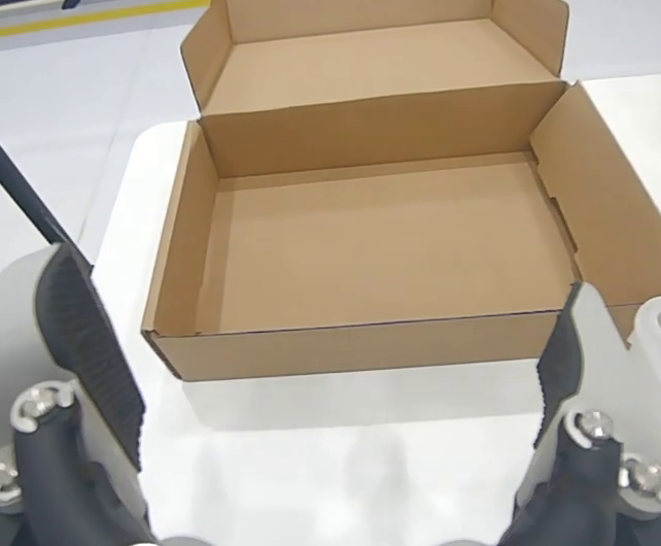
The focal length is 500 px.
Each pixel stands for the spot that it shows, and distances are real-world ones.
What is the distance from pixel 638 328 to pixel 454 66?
0.314 m

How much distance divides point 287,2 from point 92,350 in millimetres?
549

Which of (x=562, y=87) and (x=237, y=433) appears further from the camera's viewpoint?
(x=562, y=87)

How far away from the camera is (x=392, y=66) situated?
1.581 ft

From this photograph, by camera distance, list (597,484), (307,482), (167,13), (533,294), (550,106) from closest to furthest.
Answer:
1. (597,484)
2. (307,482)
3. (533,294)
4. (550,106)
5. (167,13)

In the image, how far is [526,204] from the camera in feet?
1.368

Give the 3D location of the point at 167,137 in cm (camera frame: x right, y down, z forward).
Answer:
(-16.8, -14.0, 49.7)

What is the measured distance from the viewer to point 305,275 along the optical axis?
0.384m

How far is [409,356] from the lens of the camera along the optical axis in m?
0.318

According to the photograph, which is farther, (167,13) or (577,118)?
(167,13)

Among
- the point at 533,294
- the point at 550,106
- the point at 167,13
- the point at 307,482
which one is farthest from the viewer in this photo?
the point at 167,13

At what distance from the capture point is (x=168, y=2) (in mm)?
1904

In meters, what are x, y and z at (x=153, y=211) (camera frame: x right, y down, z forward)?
(-0.160, -0.056, 0.438)

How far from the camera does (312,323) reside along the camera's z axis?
0.359m

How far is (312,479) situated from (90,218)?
1105 mm

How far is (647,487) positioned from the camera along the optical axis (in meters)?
0.083

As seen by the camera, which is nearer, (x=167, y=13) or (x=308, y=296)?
(x=308, y=296)

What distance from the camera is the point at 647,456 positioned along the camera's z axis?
0.086 meters

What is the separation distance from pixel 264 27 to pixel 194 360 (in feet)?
1.366

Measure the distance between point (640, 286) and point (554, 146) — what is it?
0.146 metres

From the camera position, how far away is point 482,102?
0.418 metres

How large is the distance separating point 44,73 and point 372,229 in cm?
174.4

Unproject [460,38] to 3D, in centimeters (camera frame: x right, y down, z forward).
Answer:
(13.6, -24.5, 51.5)
